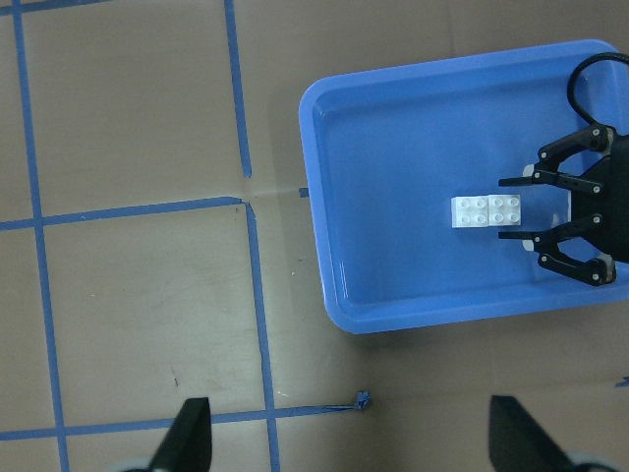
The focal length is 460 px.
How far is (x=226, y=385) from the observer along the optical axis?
1.662 feet

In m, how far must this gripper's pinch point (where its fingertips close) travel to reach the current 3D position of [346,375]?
0.354

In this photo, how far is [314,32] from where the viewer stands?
500mm

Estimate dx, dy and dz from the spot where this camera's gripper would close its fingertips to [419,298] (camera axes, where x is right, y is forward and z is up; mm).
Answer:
(98, 335, -8)

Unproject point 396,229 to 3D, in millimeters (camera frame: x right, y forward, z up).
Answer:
(87, 497, 9)

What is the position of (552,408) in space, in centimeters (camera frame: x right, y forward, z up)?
(25.5, 49.1, -18.4)

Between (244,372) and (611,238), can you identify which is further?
(244,372)

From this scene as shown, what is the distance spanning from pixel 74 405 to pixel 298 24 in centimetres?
49.5

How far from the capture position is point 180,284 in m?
0.508

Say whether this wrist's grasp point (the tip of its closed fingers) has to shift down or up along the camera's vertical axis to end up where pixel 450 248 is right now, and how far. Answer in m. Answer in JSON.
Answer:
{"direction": "up", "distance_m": 0.046}

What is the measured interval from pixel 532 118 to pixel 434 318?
239 mm

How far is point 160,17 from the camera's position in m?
0.507

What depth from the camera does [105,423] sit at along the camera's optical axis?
0.512 meters

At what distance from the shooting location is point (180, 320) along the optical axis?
508 mm

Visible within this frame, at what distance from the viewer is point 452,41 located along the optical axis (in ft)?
1.620

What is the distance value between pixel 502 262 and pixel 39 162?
0.526 m

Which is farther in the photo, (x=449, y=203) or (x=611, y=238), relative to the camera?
(x=449, y=203)

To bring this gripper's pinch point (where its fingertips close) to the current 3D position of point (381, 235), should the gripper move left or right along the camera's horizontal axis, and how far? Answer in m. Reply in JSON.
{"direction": "right", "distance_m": 0.058}

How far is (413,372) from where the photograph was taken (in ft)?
1.633

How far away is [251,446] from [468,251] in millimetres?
322

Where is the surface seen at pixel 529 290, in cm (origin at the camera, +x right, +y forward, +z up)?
(22.3, 47.8, -5.5)

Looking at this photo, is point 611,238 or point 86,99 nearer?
point 611,238

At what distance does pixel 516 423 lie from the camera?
126mm

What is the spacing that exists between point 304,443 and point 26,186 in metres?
0.426

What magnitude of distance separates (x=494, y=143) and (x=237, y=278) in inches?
12.47
